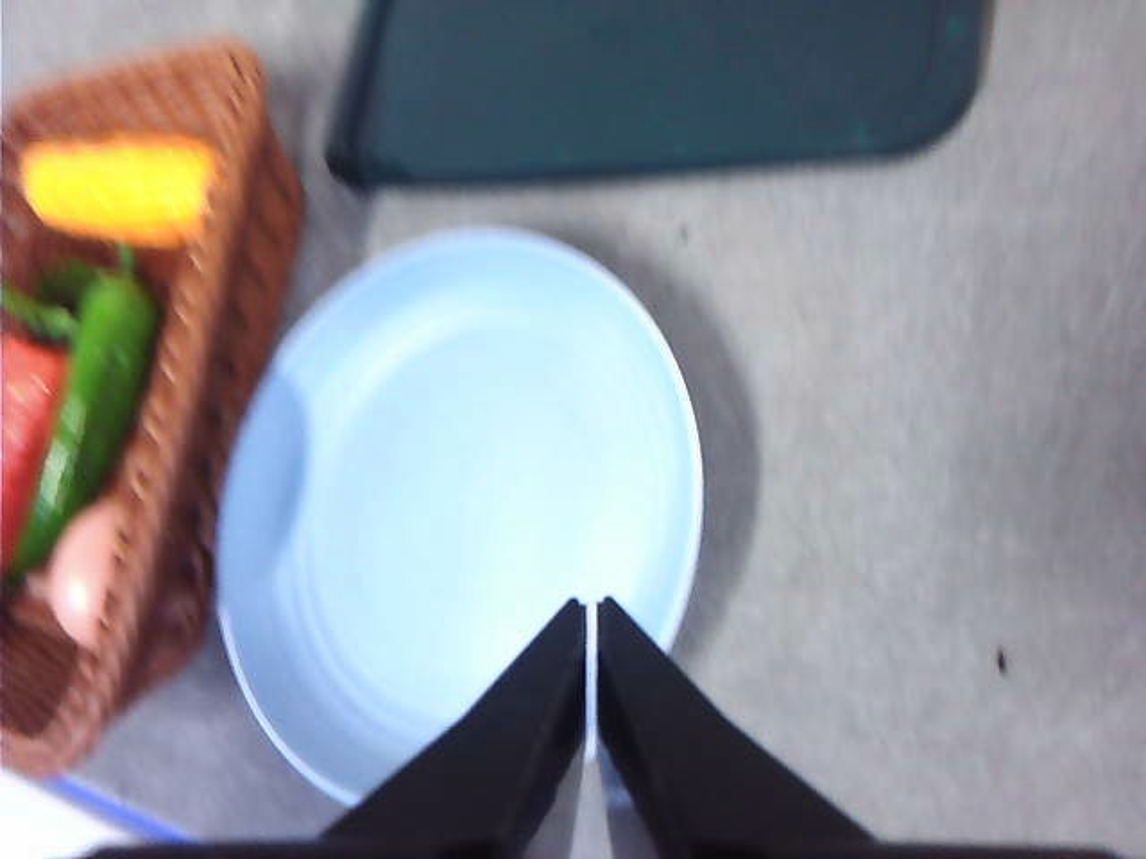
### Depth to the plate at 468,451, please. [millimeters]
The depth is 304 mm.

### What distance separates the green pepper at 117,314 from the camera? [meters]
Maybe 0.358 m.

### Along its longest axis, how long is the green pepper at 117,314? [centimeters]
Looks like 11.4 cm.

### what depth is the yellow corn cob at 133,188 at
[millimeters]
About 355 mm.

